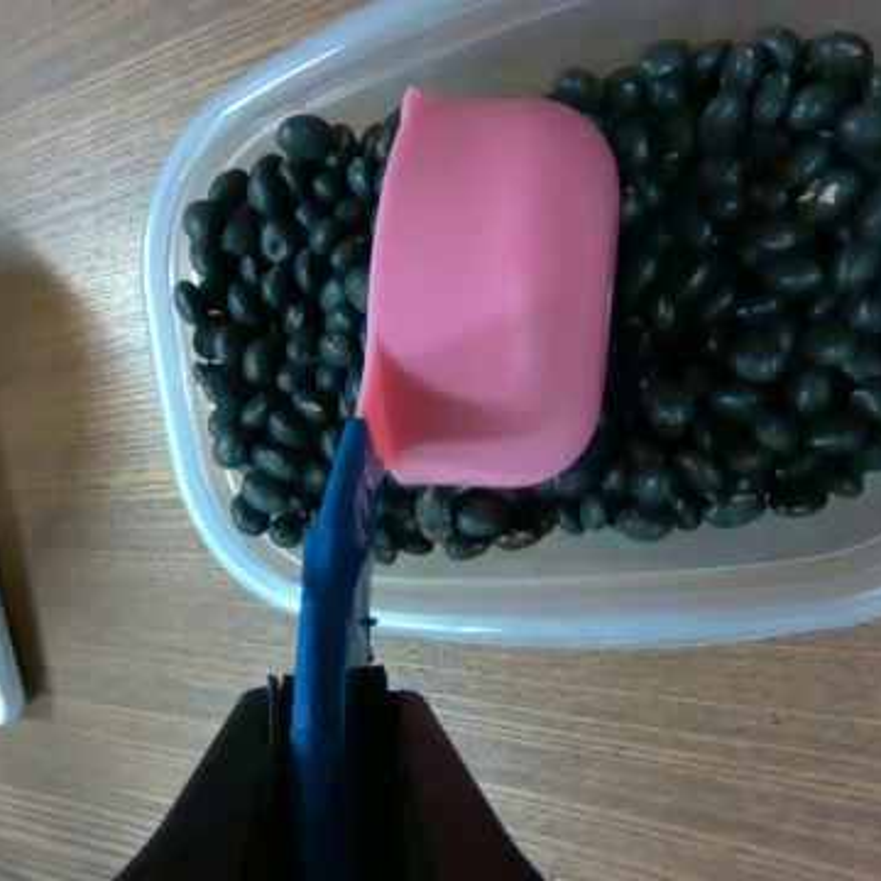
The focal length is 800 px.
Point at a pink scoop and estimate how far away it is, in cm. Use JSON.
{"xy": [495, 243], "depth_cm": 12.7}
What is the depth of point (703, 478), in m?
0.151
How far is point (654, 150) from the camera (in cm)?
15.3
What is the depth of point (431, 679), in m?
0.240
